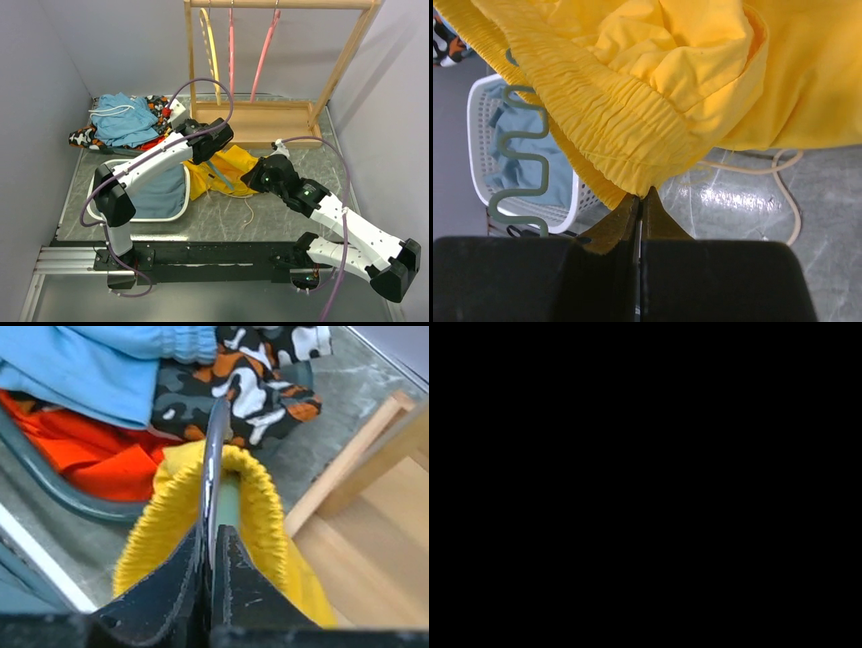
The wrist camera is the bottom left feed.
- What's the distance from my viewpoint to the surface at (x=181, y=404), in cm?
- 34.9 cm.
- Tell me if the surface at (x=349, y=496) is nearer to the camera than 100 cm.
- Yes.
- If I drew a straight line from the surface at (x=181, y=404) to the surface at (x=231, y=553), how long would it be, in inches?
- 9.8 in.
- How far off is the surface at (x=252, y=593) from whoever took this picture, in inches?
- 3.5 in.
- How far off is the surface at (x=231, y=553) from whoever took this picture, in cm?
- 11.4 cm.
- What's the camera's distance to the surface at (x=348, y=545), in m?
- 0.445 m.
